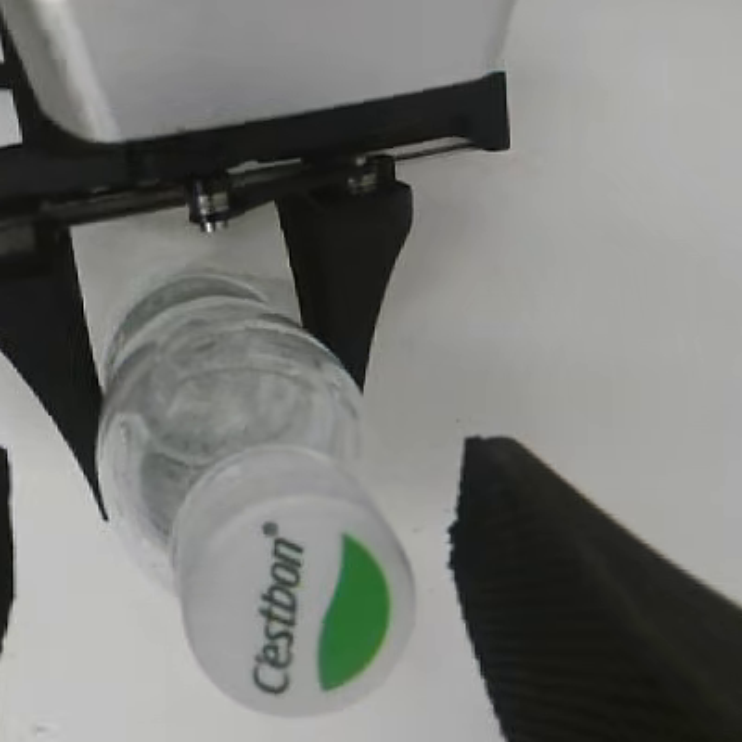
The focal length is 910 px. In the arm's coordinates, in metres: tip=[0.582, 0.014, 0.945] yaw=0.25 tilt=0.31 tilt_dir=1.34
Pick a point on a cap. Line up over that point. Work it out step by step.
Cap: at (305, 603)
Where the gripper would land: (240, 512)
Offset right in the image ≈ 0.008 m
Offset up in the image ≈ -0.012 m
Image right, in the arm's axes = (cos(yaw), sin(yaw)) = (cos(0.25), sin(0.25)) = (0.969, 0.247)
Image up, in the arm's axes = (-sin(yaw), cos(yaw)) = (-0.247, 0.969)
Move = offset right × image right + offset up × image up = 0.008 × (0.969, 0.247) + (-0.012) × (-0.247, 0.969) = (0.011, -0.010) m
New position = tip + move = (0.582, 0.014) + (0.011, -0.010) = (0.593, 0.004) m
Length of the move = √(0.011² + (-0.010)²) = 0.015 m
Lined up before the move (within 0.02 m)? 0.015 < 0.02, so yes
